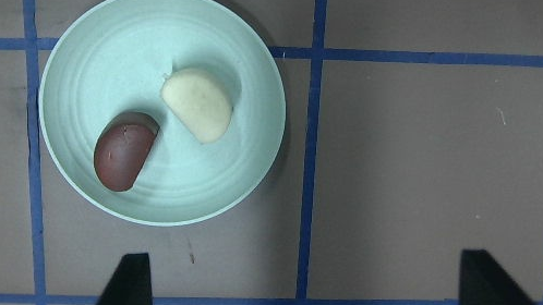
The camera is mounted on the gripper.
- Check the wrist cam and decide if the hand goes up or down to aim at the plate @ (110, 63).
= up
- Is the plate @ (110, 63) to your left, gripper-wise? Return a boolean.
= true
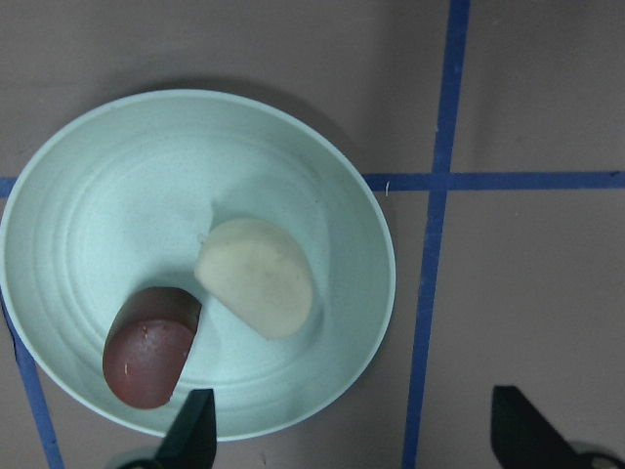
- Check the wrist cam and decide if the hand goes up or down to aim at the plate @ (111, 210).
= up
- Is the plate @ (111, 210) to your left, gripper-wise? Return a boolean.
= true
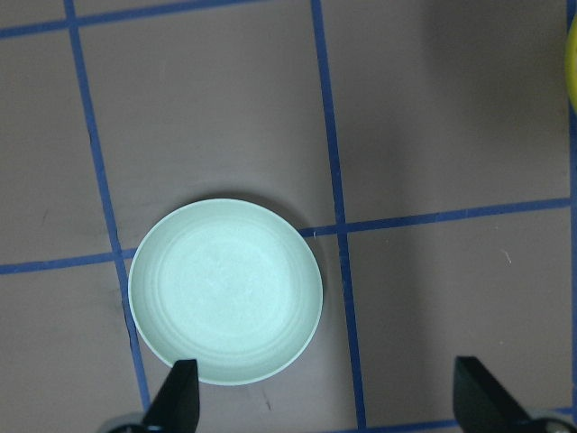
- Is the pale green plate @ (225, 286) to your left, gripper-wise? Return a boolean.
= true
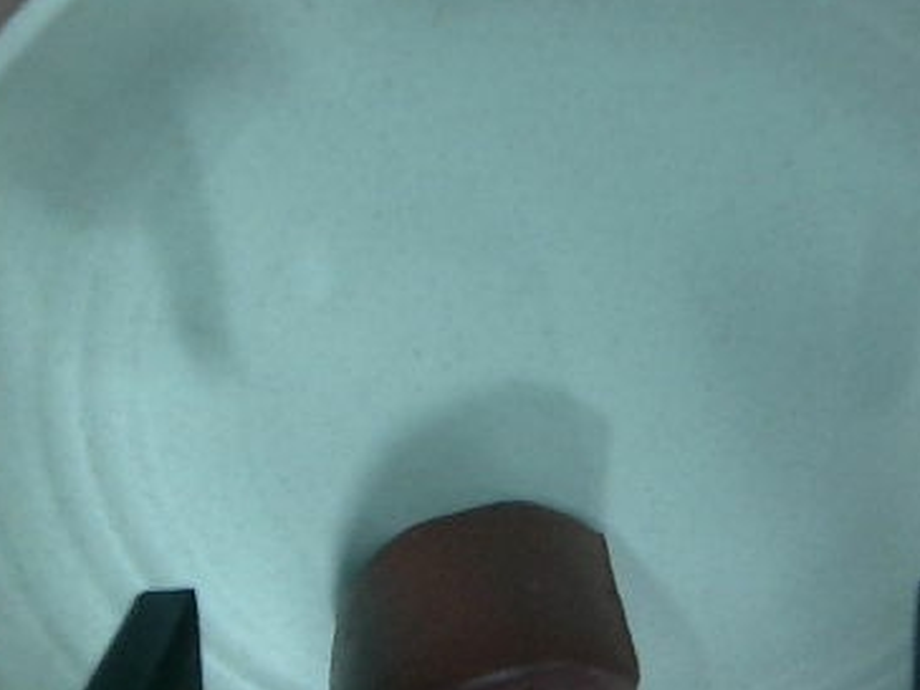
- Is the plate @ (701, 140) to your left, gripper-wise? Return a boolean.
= false
